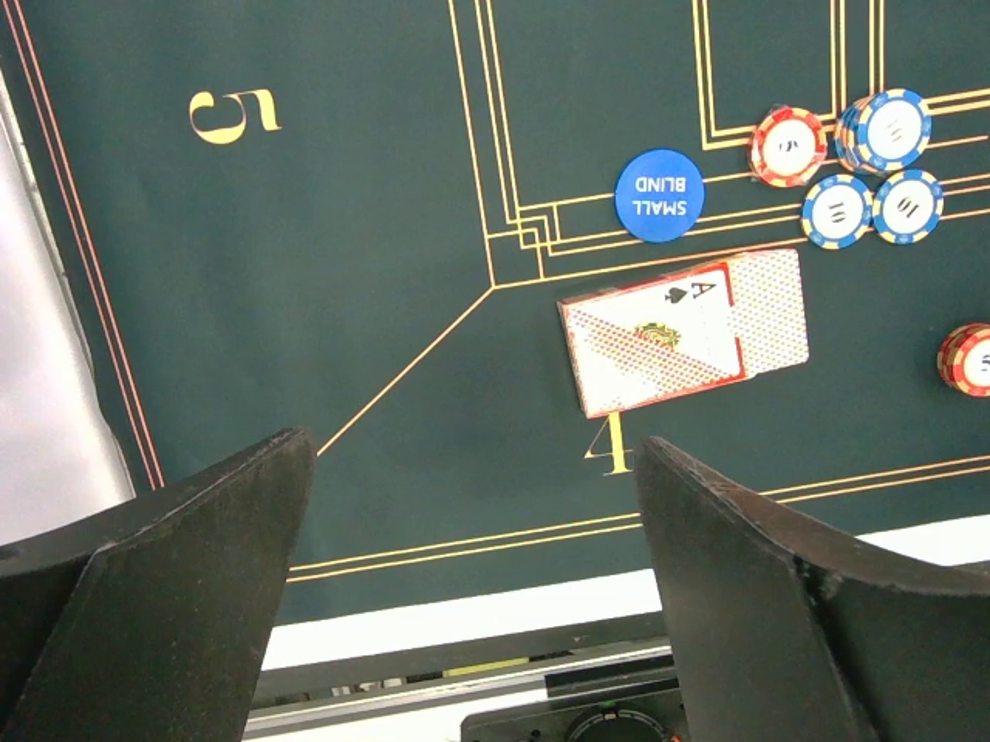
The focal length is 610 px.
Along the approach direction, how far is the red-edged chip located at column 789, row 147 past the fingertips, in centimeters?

21.8

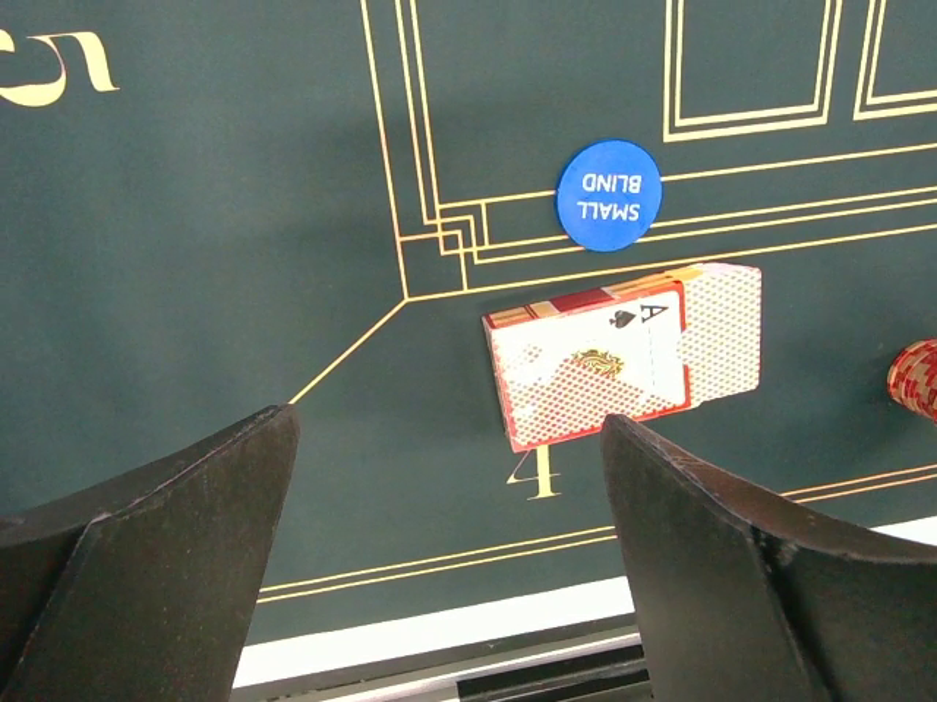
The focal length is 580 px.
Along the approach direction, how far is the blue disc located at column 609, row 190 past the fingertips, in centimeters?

13.8

